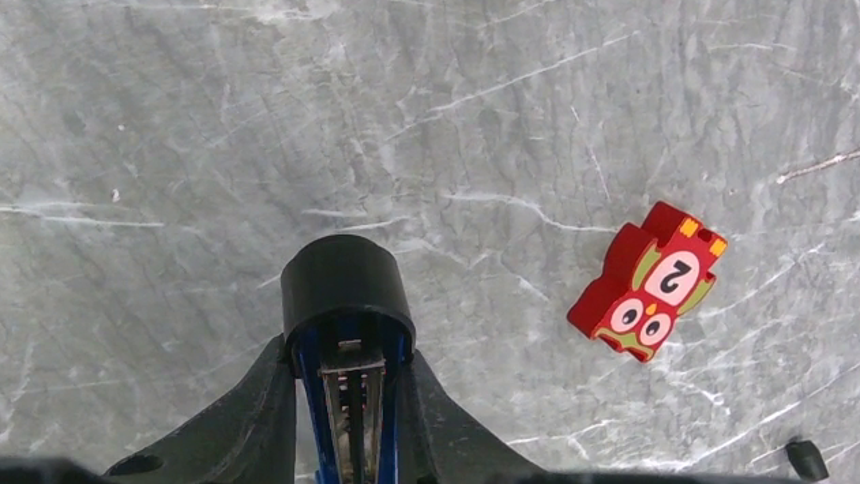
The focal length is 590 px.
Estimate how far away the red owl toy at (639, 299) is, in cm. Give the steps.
Real span: about 6.8 cm
Edges: (611, 346), (691, 217)
Span in pixels = sqrt((691 - 611)^2 + (346 - 217)^2) = 152 px
Distance from the camera = focal length * real span / span in pixels = 590 * 6.8 / 152 = 26.4 cm
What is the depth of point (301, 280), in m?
0.15
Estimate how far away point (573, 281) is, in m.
0.28
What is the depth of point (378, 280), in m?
0.14
